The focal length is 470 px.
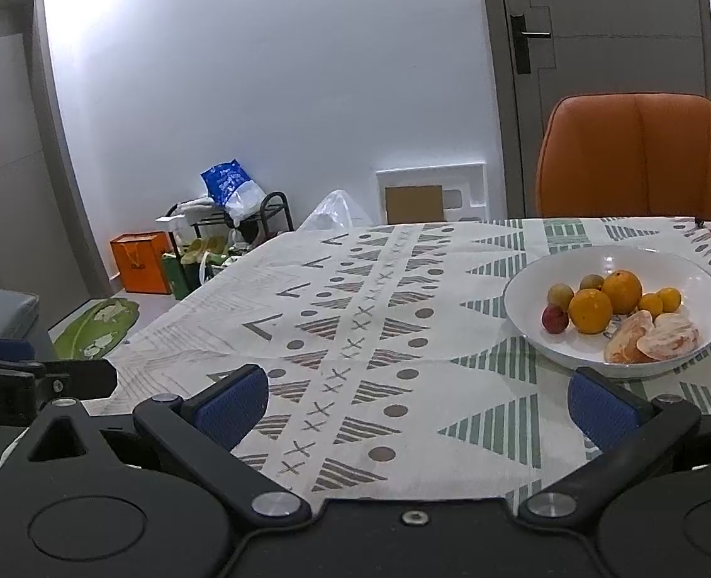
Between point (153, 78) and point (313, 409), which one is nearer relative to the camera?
point (313, 409)

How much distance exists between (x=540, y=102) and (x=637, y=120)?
0.918 metres

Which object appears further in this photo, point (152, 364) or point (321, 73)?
point (321, 73)

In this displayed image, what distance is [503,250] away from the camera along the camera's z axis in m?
0.567

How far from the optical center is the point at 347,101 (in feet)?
6.105

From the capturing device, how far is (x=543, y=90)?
1558 millimetres

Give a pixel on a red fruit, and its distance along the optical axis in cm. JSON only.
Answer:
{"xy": [555, 319], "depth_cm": 38.4}

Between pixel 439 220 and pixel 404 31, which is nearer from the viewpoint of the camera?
pixel 404 31

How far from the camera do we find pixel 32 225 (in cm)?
229.3

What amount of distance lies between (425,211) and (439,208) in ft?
0.210

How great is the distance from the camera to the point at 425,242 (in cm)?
64.4

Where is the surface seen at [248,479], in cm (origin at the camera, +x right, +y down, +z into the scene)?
(-1.7, 2.9, 6.6)

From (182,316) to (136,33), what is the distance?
87.16 inches

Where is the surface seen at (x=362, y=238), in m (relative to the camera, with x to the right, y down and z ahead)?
(0.011, -0.075, 0.708)

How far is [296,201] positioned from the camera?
2.157m

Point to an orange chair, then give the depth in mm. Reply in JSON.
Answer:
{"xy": [647, 155], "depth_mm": 764}

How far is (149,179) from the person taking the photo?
7.948 feet

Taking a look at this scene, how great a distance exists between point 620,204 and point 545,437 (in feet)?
2.190

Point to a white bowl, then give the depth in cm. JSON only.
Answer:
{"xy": [710, 310], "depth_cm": 31.9}

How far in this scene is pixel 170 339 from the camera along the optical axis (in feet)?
1.728
